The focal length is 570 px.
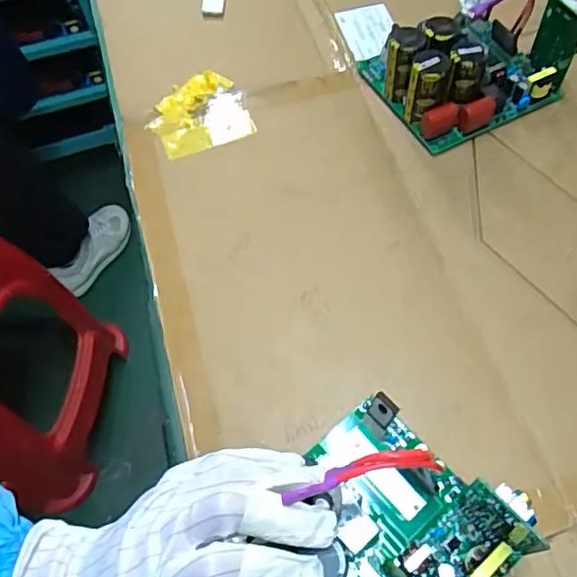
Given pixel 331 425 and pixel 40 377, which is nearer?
pixel 331 425

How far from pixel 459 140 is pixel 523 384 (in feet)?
0.699

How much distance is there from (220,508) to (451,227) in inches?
10.64

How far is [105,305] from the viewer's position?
1.300 metres

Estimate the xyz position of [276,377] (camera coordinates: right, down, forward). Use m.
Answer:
(-0.007, 0.058, 0.368)

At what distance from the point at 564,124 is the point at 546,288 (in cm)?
17.0

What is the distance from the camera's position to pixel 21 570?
290mm

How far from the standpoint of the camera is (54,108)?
4.310 ft

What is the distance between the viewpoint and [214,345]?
388mm

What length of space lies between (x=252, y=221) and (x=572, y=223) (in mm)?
240

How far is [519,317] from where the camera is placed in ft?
1.244

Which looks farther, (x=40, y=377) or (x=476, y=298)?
(x=40, y=377)

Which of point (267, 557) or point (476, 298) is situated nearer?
point (267, 557)

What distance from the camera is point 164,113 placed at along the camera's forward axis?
493 mm

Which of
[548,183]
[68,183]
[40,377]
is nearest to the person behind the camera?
[548,183]

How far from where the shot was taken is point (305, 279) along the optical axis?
406 millimetres

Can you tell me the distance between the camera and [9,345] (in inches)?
48.18

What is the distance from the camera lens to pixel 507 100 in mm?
476

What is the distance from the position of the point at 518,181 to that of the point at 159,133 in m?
0.294

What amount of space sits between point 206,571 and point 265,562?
0.081ft

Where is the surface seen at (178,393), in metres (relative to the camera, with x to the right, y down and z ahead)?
(-0.070, 0.068, 0.370)

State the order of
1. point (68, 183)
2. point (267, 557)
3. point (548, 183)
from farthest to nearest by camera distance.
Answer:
point (68, 183) → point (548, 183) → point (267, 557)

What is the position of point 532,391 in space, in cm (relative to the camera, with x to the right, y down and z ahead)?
(15.5, 6.5, 35.0)
